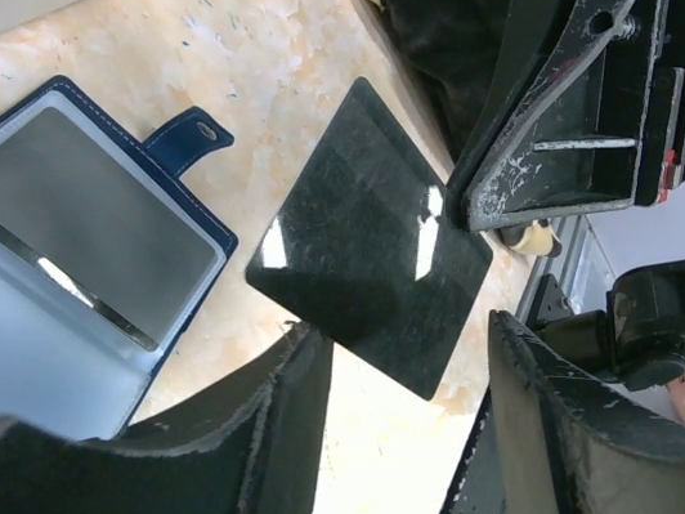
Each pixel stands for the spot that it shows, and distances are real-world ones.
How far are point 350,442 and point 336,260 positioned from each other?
19.6 cm

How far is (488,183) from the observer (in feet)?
0.52

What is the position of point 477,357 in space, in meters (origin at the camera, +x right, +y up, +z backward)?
(0.106, -0.079, -0.426)

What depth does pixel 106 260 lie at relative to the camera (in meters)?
0.22

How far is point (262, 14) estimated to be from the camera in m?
0.35

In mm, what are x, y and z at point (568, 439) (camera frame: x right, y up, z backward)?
(29, -24, -69)

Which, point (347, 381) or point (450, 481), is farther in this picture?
point (450, 481)

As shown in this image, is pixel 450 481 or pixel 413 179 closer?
pixel 413 179

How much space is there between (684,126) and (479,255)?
0.10 m

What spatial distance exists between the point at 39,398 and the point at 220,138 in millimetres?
115

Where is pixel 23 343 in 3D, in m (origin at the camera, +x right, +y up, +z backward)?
(-0.102, -0.028, -0.192)

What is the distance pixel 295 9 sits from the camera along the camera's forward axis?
37.8cm

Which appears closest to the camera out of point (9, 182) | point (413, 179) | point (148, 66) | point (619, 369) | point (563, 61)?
point (413, 179)

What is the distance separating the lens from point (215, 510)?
0.206 ft

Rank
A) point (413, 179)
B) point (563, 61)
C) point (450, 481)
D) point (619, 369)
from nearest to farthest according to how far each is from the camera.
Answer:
point (413, 179) → point (563, 61) → point (450, 481) → point (619, 369)

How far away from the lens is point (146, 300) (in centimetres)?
22.9

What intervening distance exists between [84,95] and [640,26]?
21.8cm

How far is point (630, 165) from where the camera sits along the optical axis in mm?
188

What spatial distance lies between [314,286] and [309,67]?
0.895 feet

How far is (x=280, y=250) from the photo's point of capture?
125 mm

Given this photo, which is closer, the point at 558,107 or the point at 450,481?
the point at 558,107

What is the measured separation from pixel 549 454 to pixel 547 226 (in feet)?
1.59

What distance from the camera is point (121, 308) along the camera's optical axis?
0.724 ft
